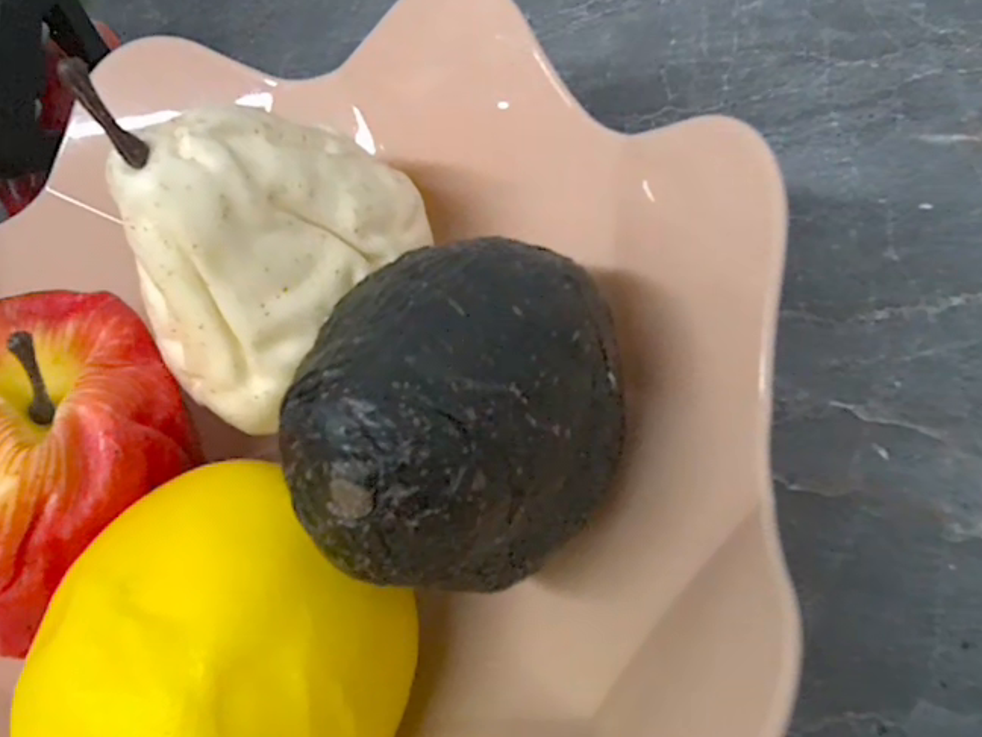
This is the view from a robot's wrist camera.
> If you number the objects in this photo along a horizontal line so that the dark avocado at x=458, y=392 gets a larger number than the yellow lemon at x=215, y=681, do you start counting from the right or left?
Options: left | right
left
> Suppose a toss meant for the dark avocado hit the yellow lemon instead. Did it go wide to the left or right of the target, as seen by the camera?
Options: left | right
left
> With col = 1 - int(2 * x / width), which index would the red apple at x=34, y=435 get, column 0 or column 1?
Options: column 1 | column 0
column 1
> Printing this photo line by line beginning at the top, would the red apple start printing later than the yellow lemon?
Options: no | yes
no
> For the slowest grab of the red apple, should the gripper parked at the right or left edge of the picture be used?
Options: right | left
right
